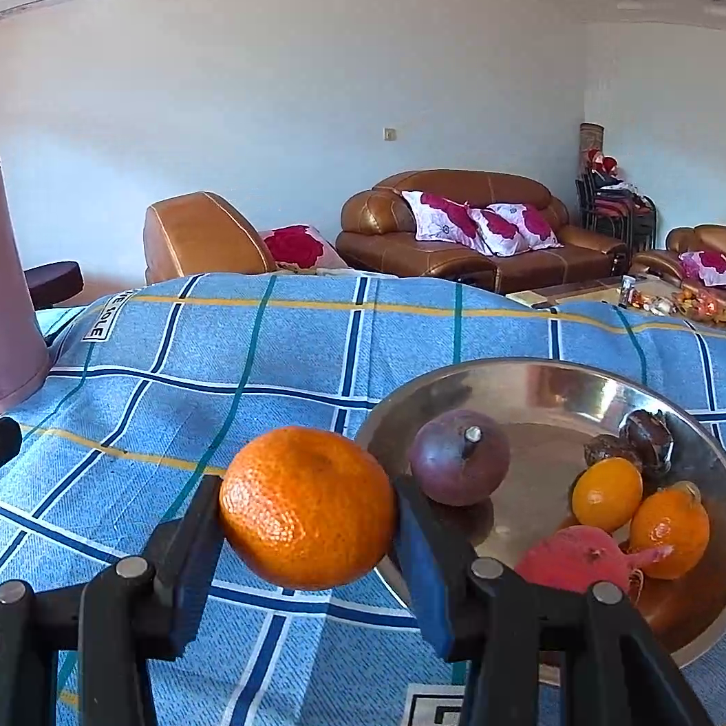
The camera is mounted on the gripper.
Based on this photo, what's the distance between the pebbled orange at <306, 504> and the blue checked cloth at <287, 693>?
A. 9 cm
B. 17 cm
A
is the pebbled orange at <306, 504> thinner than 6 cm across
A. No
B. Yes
B
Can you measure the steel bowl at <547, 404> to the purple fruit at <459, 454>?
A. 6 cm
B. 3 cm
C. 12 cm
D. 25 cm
C
